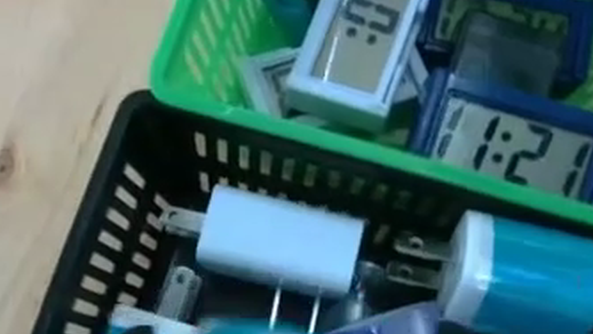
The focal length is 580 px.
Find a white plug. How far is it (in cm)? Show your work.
Position in the image: (279, 240)
Edges: (200, 224), (356, 261)
Apparent size = √((356 − 200)² + (261 − 224)²) = 160 px
True size ≈ 4.6 cm
Depth = focal length × true size / apparent size = 580 × 4.6 / 160 = 16.7 cm
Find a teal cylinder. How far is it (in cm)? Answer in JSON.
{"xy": [524, 278], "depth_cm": 14.2}
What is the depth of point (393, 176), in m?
0.157
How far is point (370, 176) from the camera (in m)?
0.160
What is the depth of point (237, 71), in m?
0.203
